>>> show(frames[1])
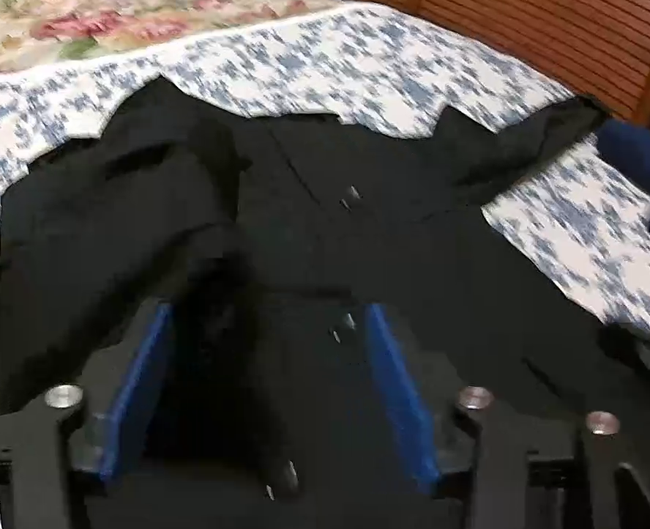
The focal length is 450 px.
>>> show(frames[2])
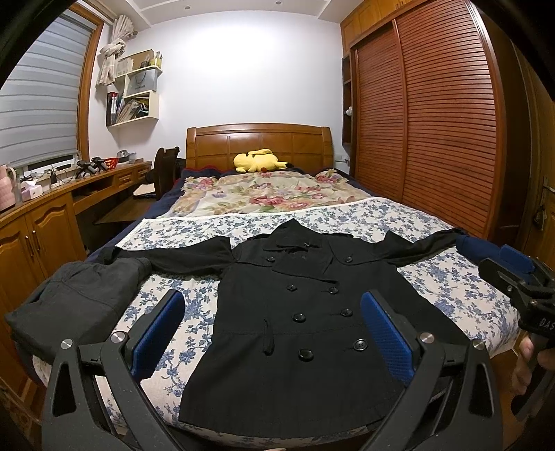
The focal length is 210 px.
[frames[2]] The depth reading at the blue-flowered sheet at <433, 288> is sixteen inches.
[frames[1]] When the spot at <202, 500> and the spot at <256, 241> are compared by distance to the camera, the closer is the spot at <202, 500>.
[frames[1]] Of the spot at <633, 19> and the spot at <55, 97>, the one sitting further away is the spot at <633, 19>.
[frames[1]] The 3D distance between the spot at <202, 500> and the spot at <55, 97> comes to twenty inches.
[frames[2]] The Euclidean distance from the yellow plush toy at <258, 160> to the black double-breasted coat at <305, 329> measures sixty-two inches.
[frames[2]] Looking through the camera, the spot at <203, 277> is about nineteen inches away.
